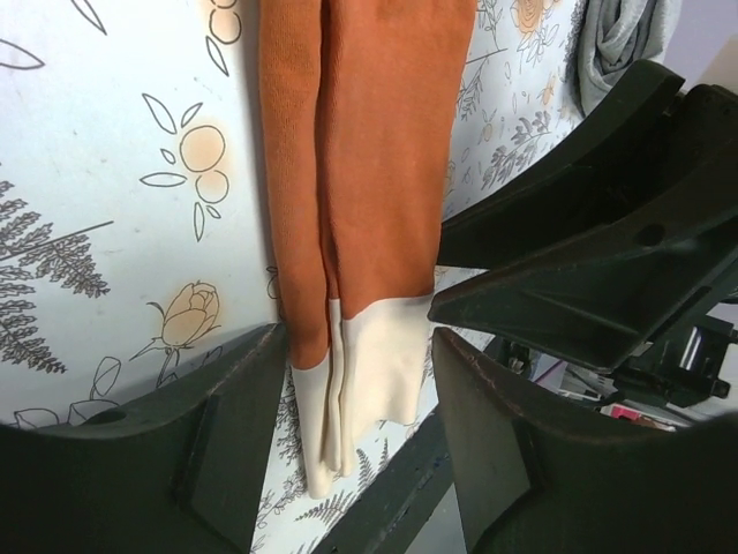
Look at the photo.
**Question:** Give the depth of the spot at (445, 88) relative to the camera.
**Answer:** 6.4 inches.

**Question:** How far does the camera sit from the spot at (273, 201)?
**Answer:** 5.0 inches.

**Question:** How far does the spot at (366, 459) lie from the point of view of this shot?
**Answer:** 9.3 inches.

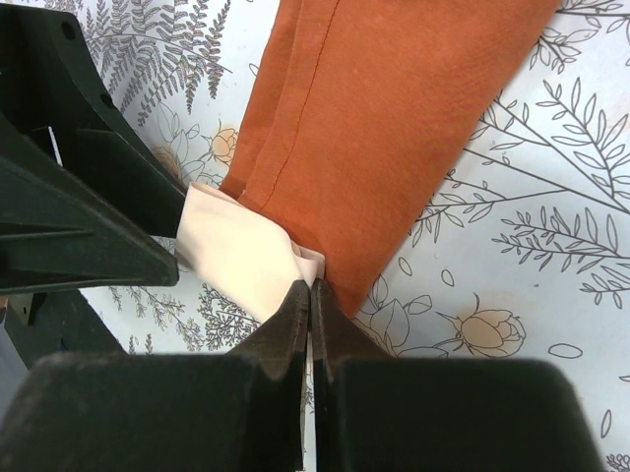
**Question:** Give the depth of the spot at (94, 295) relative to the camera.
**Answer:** 10.6 inches.

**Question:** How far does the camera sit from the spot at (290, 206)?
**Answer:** 6.1 inches.

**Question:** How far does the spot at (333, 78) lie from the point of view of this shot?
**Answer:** 5.7 inches.

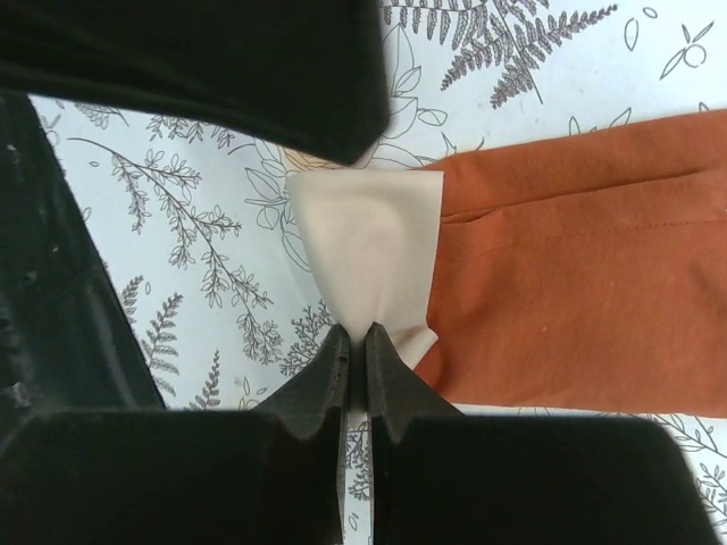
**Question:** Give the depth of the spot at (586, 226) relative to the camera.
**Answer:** 5.6 inches.

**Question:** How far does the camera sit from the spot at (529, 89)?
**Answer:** 6.0 inches.

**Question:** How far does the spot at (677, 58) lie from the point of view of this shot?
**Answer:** 5.7 inches.

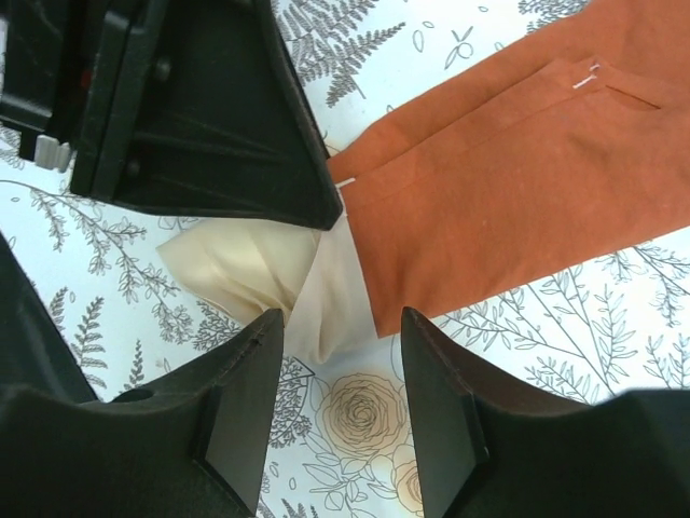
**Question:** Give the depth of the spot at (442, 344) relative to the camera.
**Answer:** 4.2 inches.

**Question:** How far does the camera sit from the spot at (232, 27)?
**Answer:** 4.1 inches.

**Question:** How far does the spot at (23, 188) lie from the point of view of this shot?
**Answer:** 8.3 inches.

